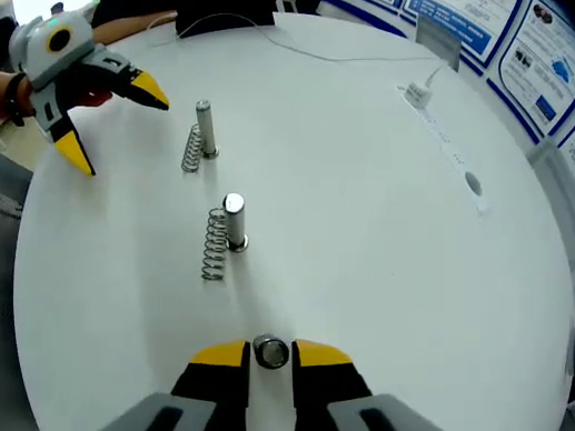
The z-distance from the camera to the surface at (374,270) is 17.8 centimetres.
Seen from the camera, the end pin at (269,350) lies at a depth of 10.7 centimetres.
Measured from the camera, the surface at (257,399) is 12.0 centimetres away.
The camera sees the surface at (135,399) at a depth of 10.0 centimetres.
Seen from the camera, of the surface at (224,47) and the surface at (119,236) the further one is the surface at (224,47).
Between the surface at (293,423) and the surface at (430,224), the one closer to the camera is the surface at (293,423).
